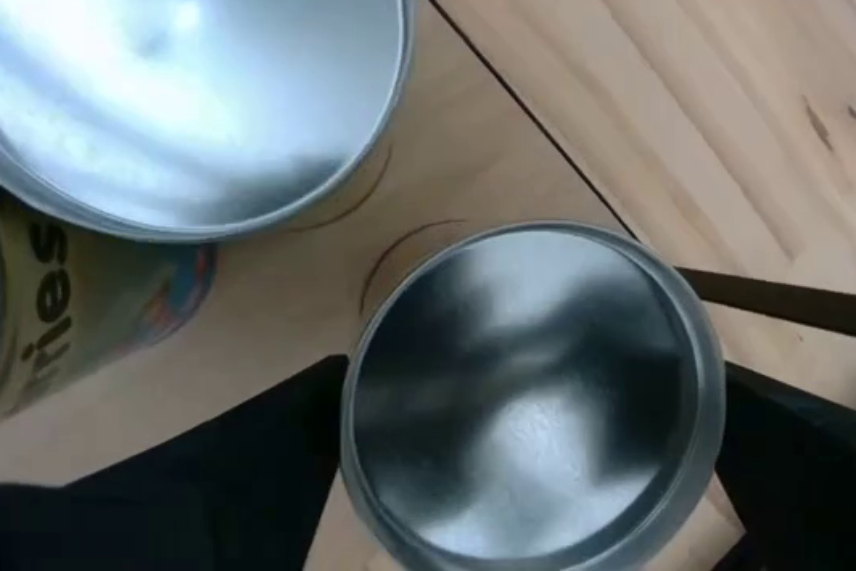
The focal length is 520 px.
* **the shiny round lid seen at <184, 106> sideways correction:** Left: 2 in.
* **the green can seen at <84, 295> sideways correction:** Left: 3 in.
